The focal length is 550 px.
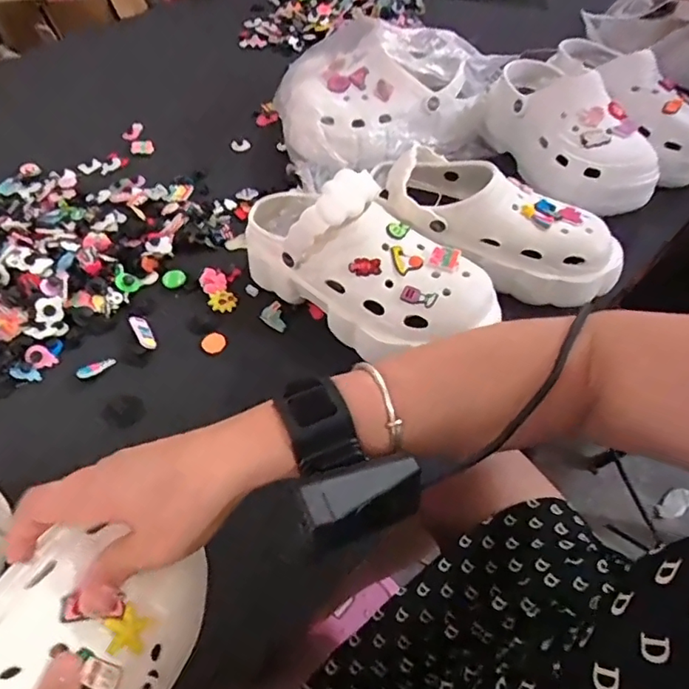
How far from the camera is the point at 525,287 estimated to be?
54.5 cm

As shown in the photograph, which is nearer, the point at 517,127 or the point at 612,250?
the point at 612,250

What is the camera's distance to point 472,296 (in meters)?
0.48

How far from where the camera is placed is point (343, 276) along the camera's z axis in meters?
0.49

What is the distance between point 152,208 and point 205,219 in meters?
0.07

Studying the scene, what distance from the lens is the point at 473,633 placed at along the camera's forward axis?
548mm

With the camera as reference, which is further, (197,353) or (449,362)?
(197,353)

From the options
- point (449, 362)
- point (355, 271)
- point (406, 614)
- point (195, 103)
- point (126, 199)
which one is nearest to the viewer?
point (449, 362)

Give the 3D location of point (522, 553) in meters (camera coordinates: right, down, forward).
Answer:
(0.189, 0.222, 0.580)

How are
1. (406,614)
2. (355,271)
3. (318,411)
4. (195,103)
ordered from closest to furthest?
(318,411), (355,271), (406,614), (195,103)

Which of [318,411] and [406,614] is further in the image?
[406,614]

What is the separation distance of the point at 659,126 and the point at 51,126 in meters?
2.27

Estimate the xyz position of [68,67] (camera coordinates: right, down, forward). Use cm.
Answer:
(-104.1, -104.4, 206.1)

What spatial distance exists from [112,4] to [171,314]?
212.6cm

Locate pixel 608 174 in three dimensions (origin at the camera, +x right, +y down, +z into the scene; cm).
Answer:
(28.9, -18.6, 59.7)

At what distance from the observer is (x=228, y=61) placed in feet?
3.11

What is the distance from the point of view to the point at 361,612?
0.91 meters

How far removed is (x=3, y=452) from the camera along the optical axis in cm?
47.2

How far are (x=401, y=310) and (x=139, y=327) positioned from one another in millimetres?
260

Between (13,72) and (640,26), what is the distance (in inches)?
82.96

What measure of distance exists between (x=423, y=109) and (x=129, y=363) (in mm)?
456

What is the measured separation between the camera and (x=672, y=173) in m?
0.66

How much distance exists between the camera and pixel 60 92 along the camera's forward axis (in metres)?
2.11
